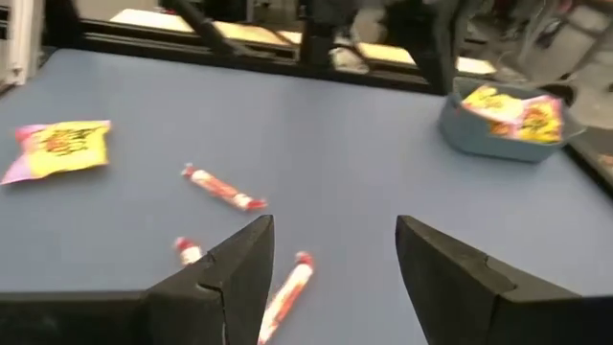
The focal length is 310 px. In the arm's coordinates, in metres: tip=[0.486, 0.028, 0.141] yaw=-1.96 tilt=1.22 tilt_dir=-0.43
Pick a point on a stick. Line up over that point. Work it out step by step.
Stick: pixel (287, 287)
Spot straight below the gripper: below the picture
Gap right in the picture ~ -0.012 m
Gap up in the picture ~ 0.048 m
Picture right, in the arm's axes = (cos(yaw), sin(yaw)) = (cos(-1.96), sin(-1.96)) = (-0.379, -0.925)
Picture up, in the arm's axes = (-sin(yaw), cos(yaw)) = (0.925, -0.379)
Move = gap right * picture right + gap up * picture up = -0.012 * (-0.379, -0.925) + 0.048 * (0.925, -0.379) = (0.049, -0.007) m
Goal = tip + move = (0.486, 0.028) + (0.049, -0.007) = (0.535, 0.021) m
Length of the move = sqrt(0.049**2 + (-0.007)**2) = 0.049 m
Lined up before the move (within 0.02 m)? 0.049 >= 0.02, so no
